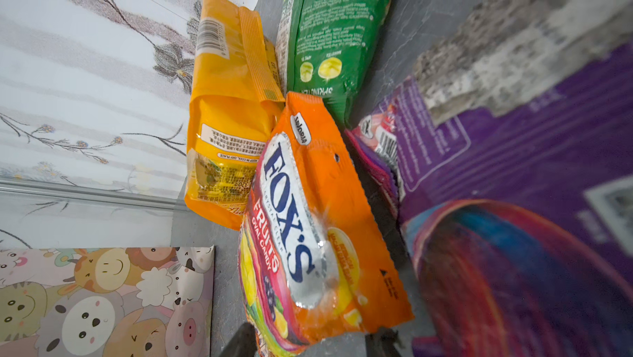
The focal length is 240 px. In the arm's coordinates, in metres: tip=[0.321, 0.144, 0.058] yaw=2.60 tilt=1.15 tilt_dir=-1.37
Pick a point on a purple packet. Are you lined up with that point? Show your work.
Purple packet: at (543, 152)
Going straight down, the gripper lands at: (316, 334)
Error right in the picture ≈ 0.077 m
Error up in the picture ≈ 0.046 m
Picture right, in the arm's axes = (cos(yaw), sin(yaw)) = (cos(2.60), sin(2.60)) = (-0.857, 0.516)
Picture up, in the arm's axes = (-sin(yaw), cos(yaw)) = (-0.516, -0.857)
Move = error right × picture right + error up × picture up = 0.077 × (-0.857, 0.516) + 0.046 × (-0.516, -0.857) = (-0.090, 0.000) m
New position = tip + move = (0.321, 0.144) + (-0.090, 0.000) = (0.231, 0.144) m
Length of the move = √((-0.090)² + 0.000²) = 0.090 m
Lined up (within 0.02 m)? 0.090 ≥ 0.02, so no
